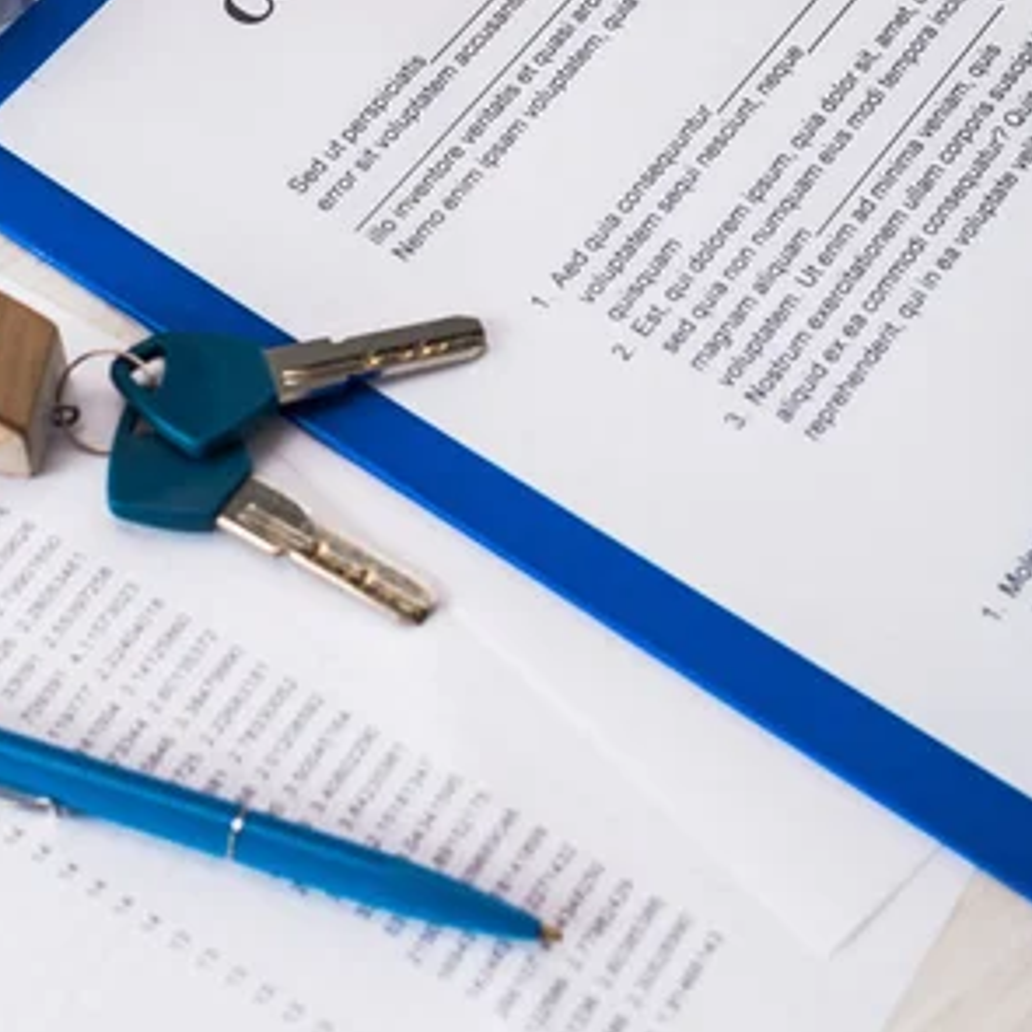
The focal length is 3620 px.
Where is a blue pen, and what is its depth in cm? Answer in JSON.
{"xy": [159, 806], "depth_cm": 63.5}
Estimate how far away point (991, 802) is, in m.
0.642
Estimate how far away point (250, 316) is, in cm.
69.2
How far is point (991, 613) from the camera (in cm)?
66.1
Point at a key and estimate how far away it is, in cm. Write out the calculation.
Pixel: (271, 379)
Edge pixels: (127, 397), (484, 337)
Size in pixels = √((484 − 127)² + (397 − 337)²) = 362 px
Real size ≈ 6.7 cm
Distance from the camera = focal length × real size / size in pixels = 3620 × 6.7 / 362 = 67.0 cm
